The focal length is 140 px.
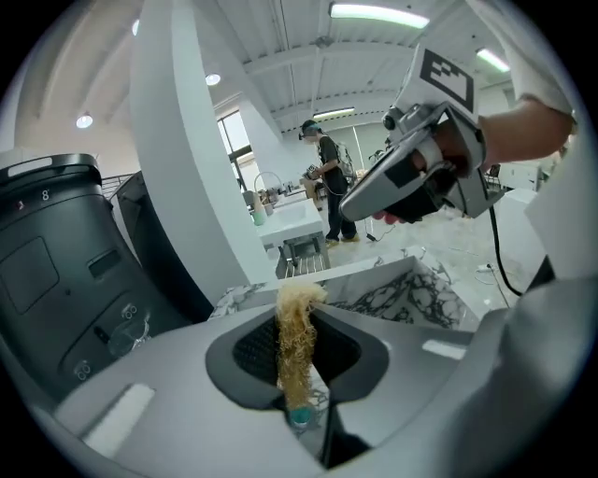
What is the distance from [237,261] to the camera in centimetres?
40.1

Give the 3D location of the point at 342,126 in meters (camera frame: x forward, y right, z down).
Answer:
(3.952, 1.609, -3.782)

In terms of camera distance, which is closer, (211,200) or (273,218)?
(211,200)

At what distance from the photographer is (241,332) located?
6.6 cm

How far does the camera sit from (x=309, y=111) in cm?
284.2

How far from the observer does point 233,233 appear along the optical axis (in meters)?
0.409

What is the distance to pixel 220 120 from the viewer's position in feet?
12.508

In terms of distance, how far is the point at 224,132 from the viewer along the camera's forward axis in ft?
13.176

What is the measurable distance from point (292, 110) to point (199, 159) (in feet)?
12.406

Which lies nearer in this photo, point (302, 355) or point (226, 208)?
point (302, 355)

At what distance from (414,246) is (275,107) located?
3.932 m

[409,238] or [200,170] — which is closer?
[200,170]

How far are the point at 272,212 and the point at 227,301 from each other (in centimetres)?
98.5

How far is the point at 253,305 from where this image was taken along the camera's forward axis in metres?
0.296

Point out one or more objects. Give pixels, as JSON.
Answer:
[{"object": "scrubber", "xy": [296, 340]}, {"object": "person", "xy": [328, 183]}]

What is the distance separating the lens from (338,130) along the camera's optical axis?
160.92 inches

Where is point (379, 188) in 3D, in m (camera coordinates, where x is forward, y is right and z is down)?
(0.103, 0.070, -0.040)

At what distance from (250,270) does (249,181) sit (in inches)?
199.90
